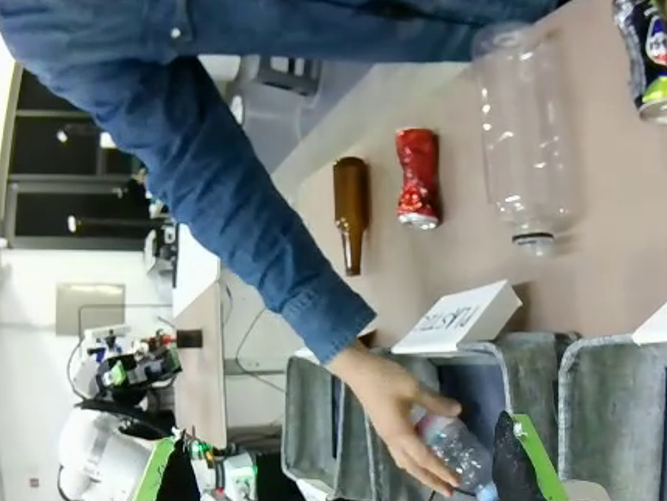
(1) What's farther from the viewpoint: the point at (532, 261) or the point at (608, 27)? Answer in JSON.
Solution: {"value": "point at (532, 261)"}
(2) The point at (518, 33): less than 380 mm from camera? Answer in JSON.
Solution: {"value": false}
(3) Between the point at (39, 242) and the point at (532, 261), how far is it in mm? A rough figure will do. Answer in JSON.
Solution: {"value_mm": 5934}
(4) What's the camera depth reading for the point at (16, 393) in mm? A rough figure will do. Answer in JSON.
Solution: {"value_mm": 5026}
